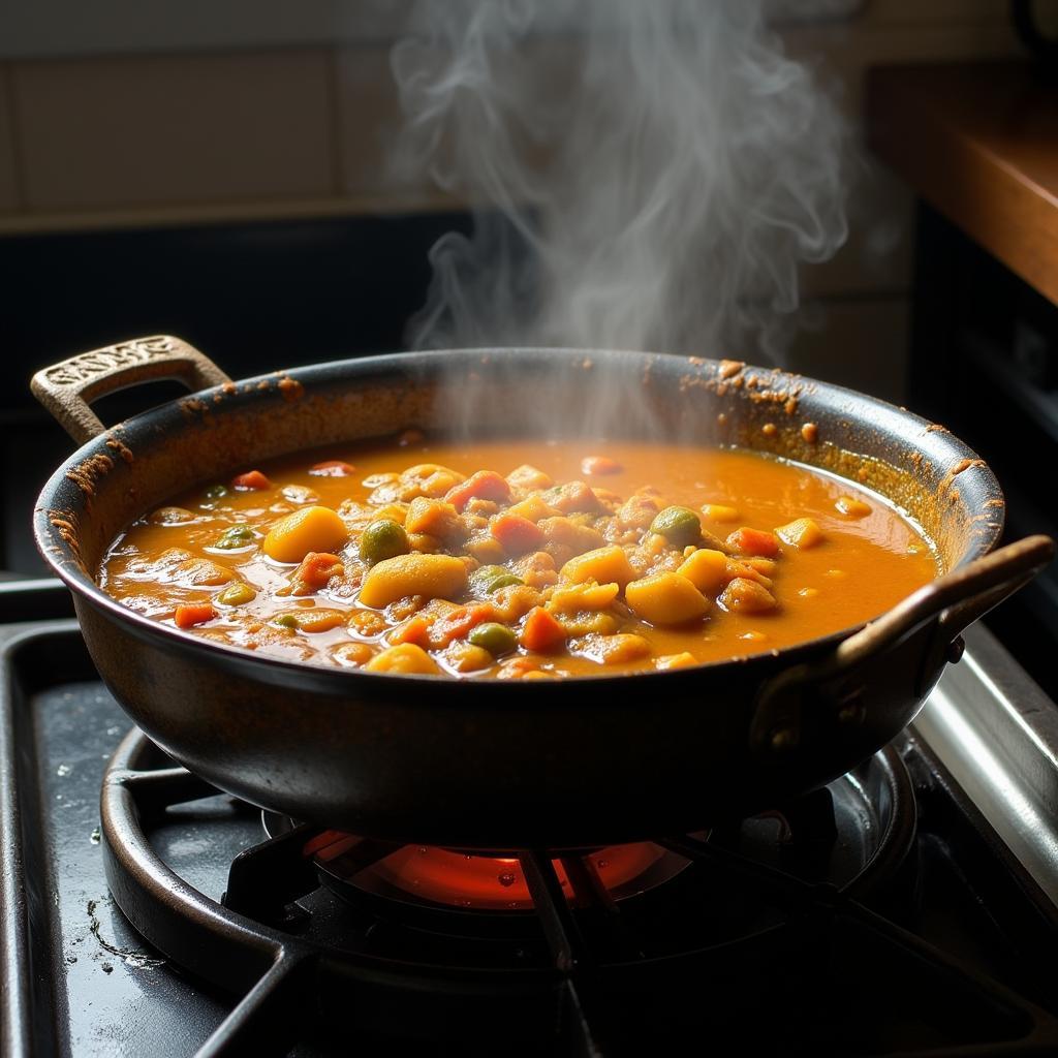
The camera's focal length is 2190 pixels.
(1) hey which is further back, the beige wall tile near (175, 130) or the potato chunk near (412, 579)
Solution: The beige wall tile
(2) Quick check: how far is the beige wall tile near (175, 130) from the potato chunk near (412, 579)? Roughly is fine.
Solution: 45 centimeters
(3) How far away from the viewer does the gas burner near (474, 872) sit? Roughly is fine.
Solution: 67 centimeters
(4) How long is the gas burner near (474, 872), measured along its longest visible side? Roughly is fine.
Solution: 13 centimeters
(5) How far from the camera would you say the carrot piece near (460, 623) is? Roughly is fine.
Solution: 68 centimeters
